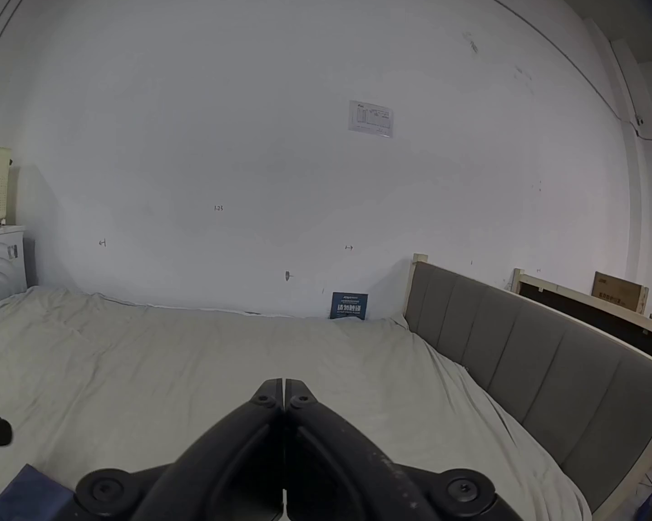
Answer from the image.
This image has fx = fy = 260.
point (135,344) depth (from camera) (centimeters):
63.6
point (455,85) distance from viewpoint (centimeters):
119.4
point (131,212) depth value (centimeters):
100.0
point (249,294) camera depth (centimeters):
116.4
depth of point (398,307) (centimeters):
130.6
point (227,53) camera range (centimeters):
95.9
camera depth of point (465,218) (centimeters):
131.4
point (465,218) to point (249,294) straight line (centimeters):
122.1
